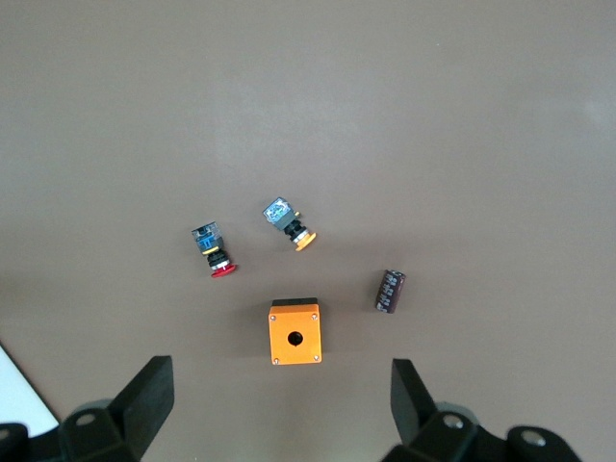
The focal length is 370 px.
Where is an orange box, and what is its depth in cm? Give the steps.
Location: (295, 317)
Edge pixels: (293, 299), (296, 363)
Size in pixels = sqrt((296 - 293)**2 + (363 - 299)**2) = 64 px
Physical size ~ 9.1 cm
Depth = focal length * physical size / size in pixels = 370 * 9.1 / 64 = 52.6 cm
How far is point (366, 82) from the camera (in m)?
0.536
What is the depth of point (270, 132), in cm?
54.5
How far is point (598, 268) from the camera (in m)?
0.586
